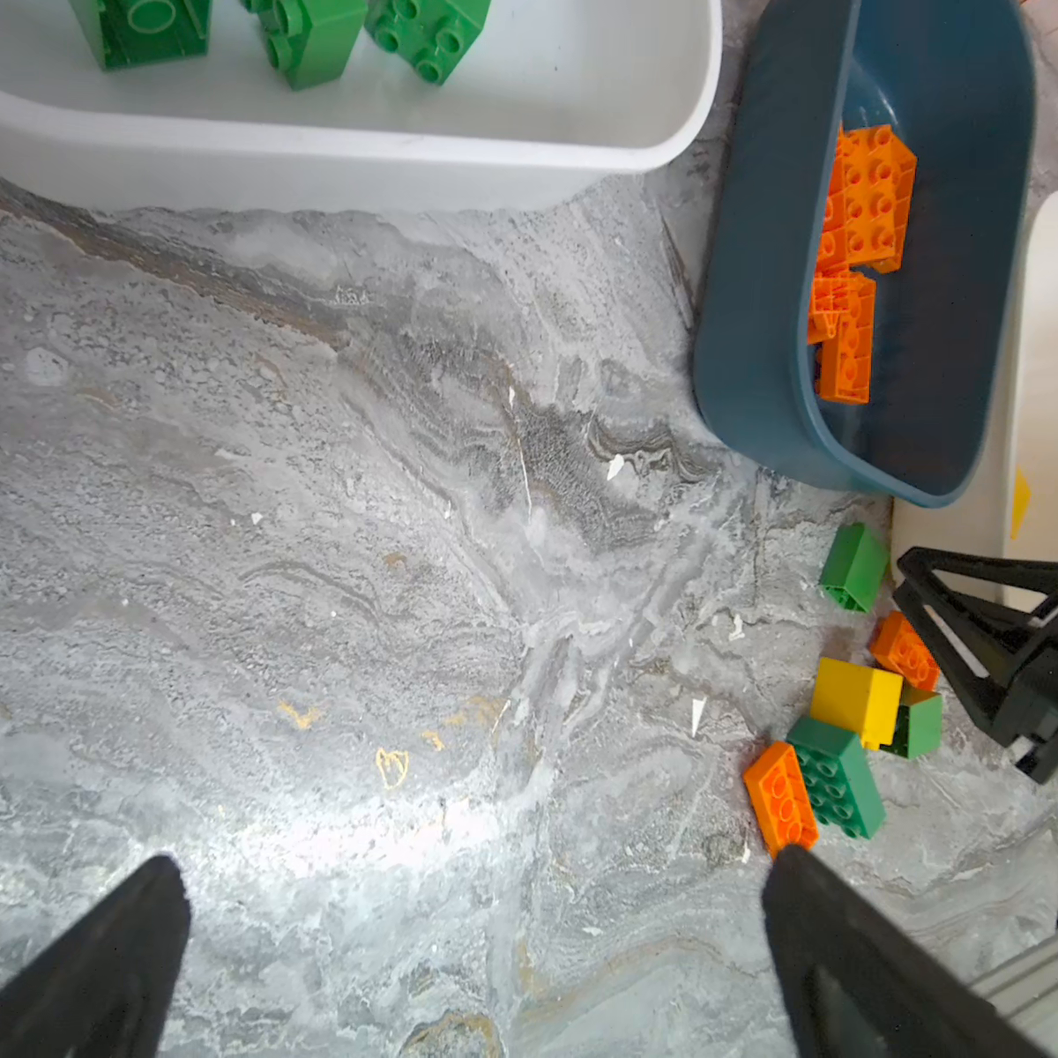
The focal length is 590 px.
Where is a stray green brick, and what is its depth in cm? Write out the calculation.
Location: (845, 799)
Edge pixels: (815, 720), (861, 837)
Span in pixels = sqrt((861 - 815)**2 + (837 - 720)**2) = 126 px
True span ~ 6.9 cm
Depth = focal length * true span / span in pixels = 590 * 6.9 / 126 = 32.3 cm
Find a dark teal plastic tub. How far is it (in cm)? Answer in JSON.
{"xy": [922, 68], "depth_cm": 32.7}
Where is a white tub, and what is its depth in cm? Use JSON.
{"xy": [575, 97], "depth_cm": 24.3}
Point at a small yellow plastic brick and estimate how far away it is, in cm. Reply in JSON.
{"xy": [857, 696], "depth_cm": 33.8}
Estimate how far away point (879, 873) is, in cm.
40.9
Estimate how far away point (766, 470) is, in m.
0.33
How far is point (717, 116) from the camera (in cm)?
29.3
